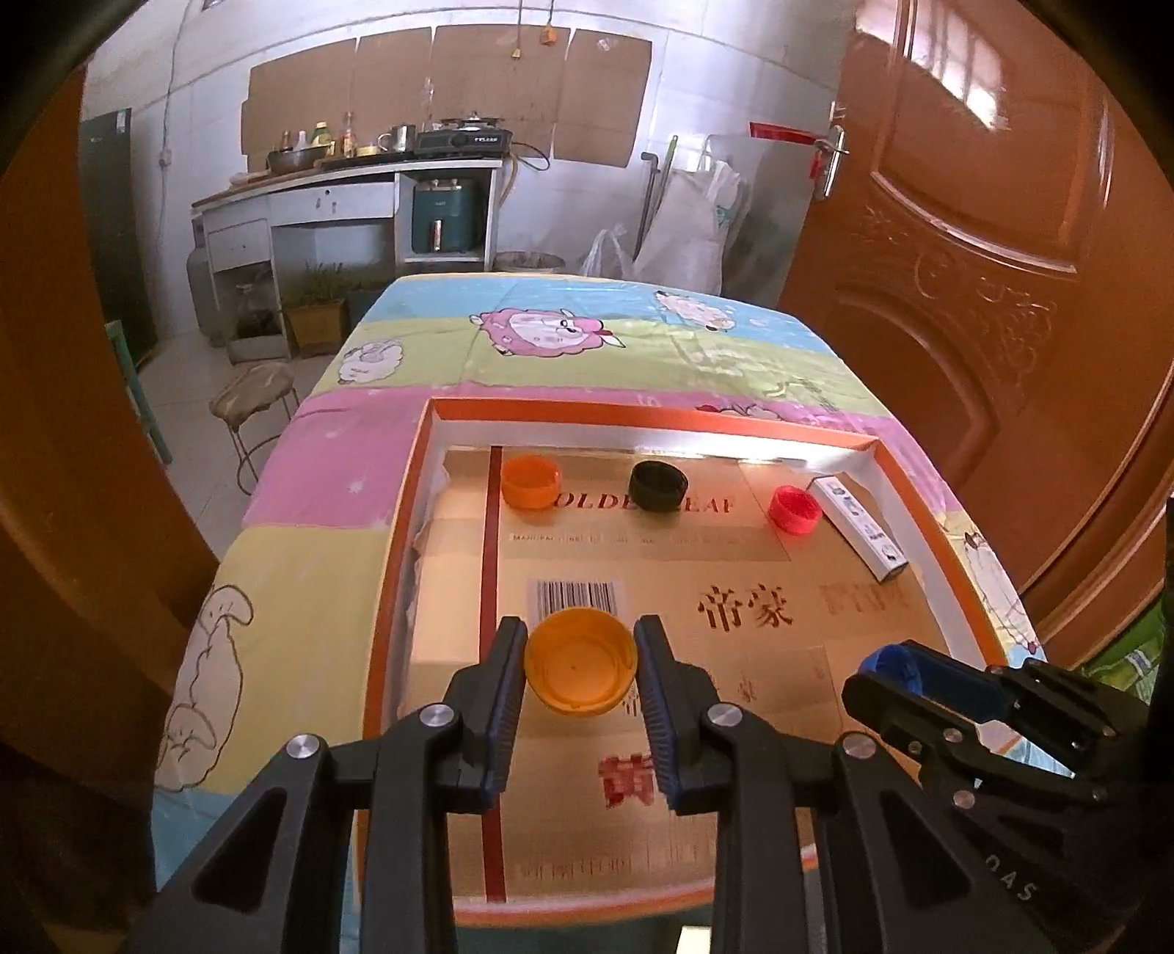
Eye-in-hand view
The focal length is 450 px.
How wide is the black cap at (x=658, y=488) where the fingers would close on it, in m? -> about 0.029 meters
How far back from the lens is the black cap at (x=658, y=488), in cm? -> about 23.1 centimeters
